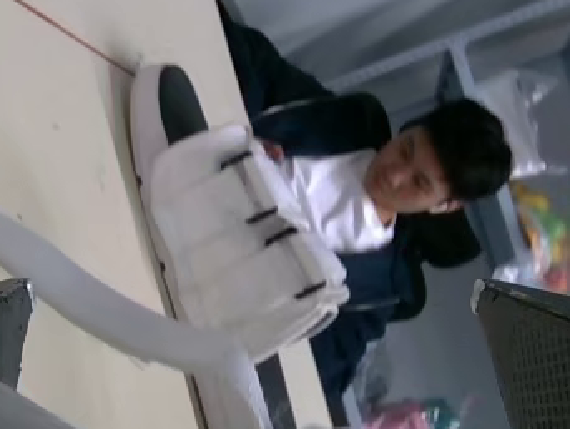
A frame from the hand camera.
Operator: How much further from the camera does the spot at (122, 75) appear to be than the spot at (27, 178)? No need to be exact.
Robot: 133 mm
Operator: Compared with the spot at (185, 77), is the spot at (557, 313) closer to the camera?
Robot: Yes
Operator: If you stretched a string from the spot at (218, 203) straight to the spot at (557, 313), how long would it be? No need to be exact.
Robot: 223 mm
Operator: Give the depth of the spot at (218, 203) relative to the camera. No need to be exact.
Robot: 296 mm
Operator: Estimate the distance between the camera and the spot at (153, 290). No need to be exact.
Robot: 276 mm
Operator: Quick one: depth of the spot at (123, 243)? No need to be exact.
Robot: 254 mm
